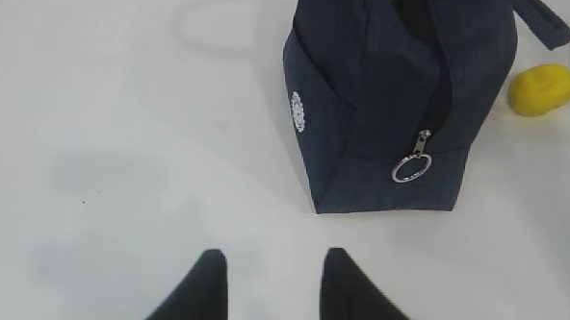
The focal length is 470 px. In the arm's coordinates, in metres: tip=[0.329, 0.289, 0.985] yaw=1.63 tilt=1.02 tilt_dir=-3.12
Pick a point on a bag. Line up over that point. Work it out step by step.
Bag: at (390, 88)
Where the gripper would land: below the image
Offset right in the image ≈ 0.085 m
Offset up in the image ≈ 0.179 m
Image right, in the arm's axes = (cos(yaw), sin(yaw)) = (cos(1.63), sin(1.63)) = (-0.059, 0.998)
Image up, in the arm's axes = (-sin(yaw), cos(yaw)) = (-0.998, -0.059)
Move = offset right × image right + offset up × image up = 0.085 × (-0.059, 0.998) + 0.179 × (-0.998, -0.059) = (-0.184, 0.074) m
New position = tip + move = (0.329, 0.289) + (-0.184, 0.074) = (0.145, 0.363) m
Distance to move = √((-0.184)² + 0.074²) = 0.198 m
Lined up to begin with (within 0.02 m)? 0.198 ≥ 0.02, so no
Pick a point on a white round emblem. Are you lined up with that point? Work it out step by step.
White round emblem: at (297, 111)
Where the gripper would land: below the image
Offset right in the image ≈ 0.034 m
Offset up in the image ≈ 0.233 m
Image right, in the arm's axes = (cos(yaw), sin(yaw)) = (cos(1.63), sin(1.63)) = (-0.059, 0.998)
Image up, in the arm's axes = (-sin(yaw), cos(yaw)) = (-0.998, -0.059)
Move = offset right × image right + offset up × image up = 0.034 × (-0.059, 0.998) + 0.233 × (-0.998, -0.059) = (-0.235, 0.020) m
New position = tip + move = (0.329, 0.289) + (-0.235, 0.020) = (0.094, 0.309) m
Distance to move = √((-0.235)² + 0.020²) = 0.236 m
Lined up (within 0.02 m)? 0.236 ≥ 0.02, so no
